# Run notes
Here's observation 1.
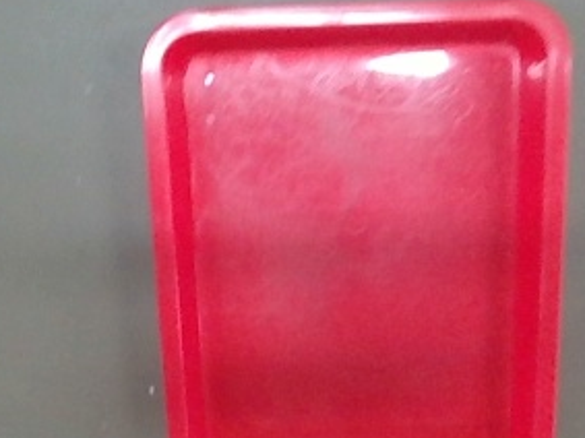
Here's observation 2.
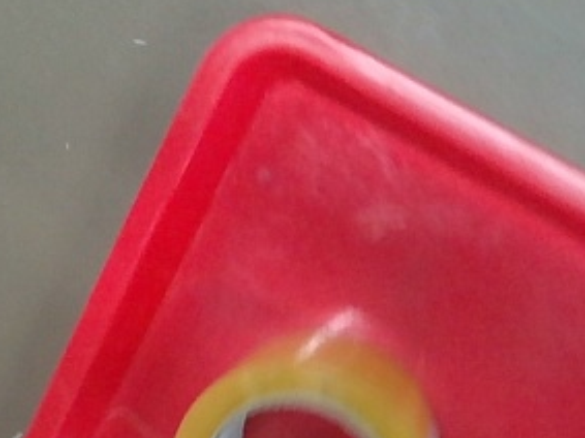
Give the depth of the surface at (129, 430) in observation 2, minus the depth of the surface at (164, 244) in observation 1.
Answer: -0.126 meters
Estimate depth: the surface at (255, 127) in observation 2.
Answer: 0.360 meters
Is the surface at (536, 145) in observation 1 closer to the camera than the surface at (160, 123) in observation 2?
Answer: no
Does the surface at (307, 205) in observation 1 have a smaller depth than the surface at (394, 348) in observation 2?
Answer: no
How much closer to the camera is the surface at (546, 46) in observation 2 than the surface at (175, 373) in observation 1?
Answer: 0.197 meters
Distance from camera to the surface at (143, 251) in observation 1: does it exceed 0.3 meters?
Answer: yes
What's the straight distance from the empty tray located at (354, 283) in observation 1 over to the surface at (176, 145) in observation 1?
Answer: 0.151 meters
